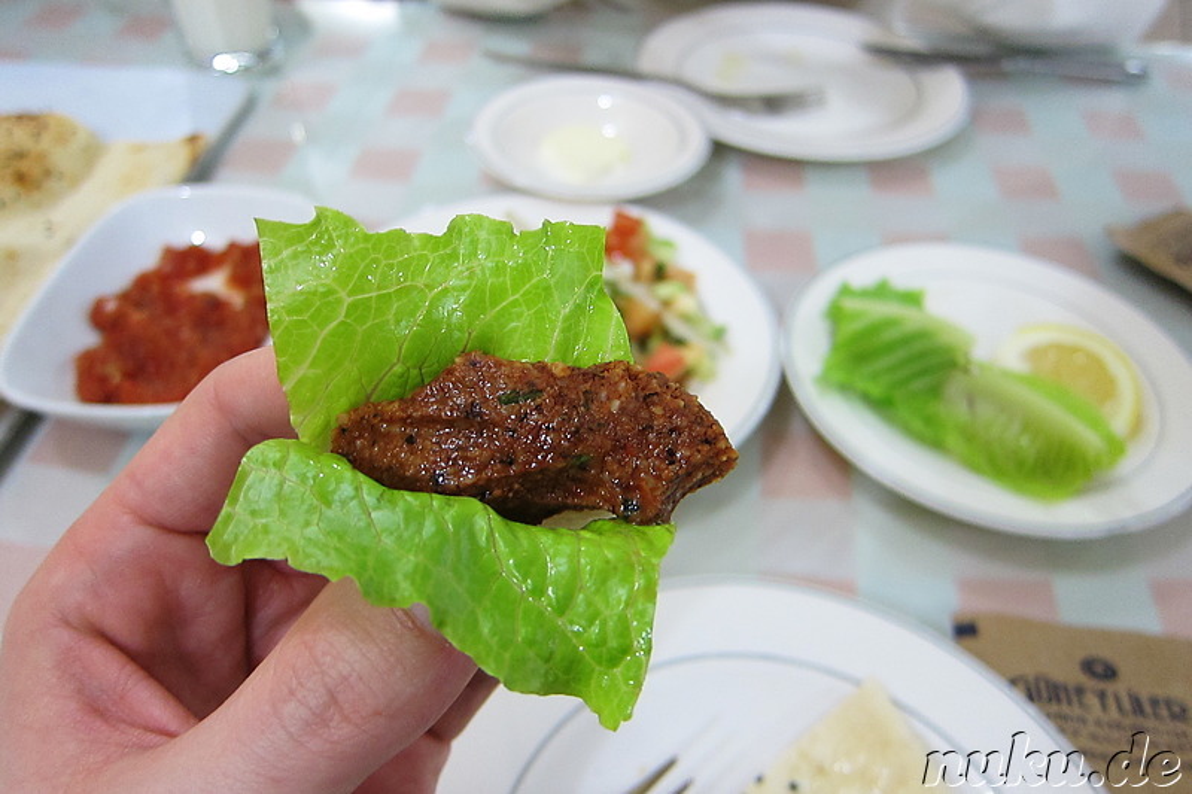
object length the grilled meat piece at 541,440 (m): 0.088
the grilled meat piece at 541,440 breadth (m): 0.036
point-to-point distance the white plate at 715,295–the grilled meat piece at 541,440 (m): 0.203
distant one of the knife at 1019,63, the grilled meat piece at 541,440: knife
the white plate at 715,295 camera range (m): 0.392
